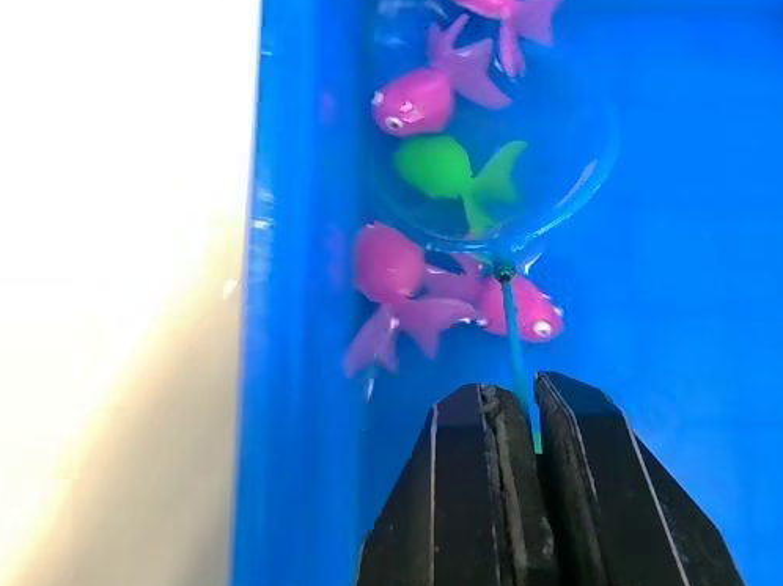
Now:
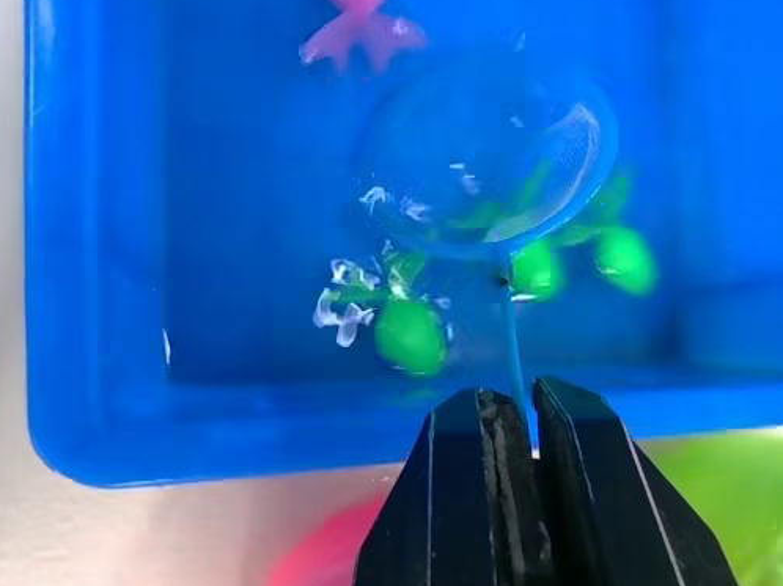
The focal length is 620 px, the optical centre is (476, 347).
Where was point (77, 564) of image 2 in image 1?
out of view
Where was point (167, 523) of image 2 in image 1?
out of view
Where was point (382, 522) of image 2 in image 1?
on the gripper
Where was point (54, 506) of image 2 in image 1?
out of view
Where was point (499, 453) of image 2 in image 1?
on the gripper
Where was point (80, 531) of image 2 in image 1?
out of view
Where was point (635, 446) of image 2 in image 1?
on the gripper
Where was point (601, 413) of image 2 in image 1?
on the gripper
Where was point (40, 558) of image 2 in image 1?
out of view
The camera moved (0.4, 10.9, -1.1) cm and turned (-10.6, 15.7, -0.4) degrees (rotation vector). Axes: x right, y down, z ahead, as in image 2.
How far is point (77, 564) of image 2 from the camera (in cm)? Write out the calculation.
Same point in image 1: out of view, so can't triangulate
Estimated depth ≈ 16.6 cm
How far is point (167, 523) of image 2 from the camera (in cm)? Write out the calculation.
Same point in image 1: out of view, so can't triangulate
Estimated depth ≈ 17.4 cm
